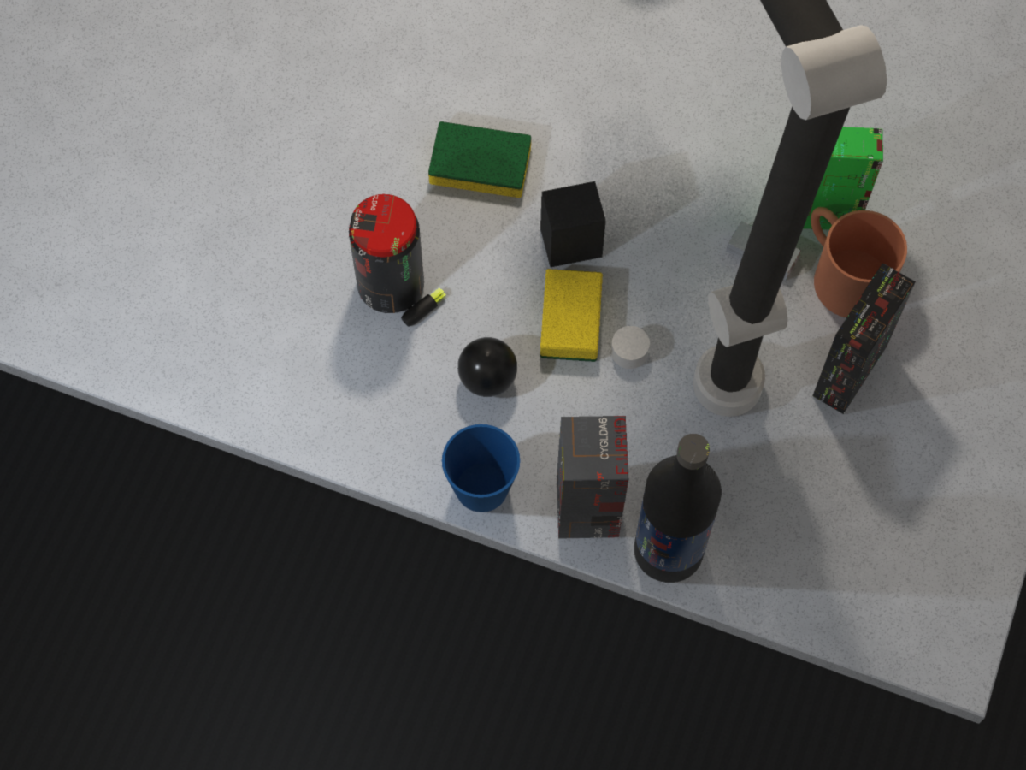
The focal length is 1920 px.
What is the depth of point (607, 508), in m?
2.001
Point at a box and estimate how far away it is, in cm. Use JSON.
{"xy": [863, 338], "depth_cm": 200.0}
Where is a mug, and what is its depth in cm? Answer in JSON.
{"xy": [854, 255], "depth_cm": 222.1}
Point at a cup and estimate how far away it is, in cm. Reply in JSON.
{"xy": [480, 465], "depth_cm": 211.7}
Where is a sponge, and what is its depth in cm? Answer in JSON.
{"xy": [480, 159], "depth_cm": 224.2}
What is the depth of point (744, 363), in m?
2.048
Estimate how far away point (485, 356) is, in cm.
210.0
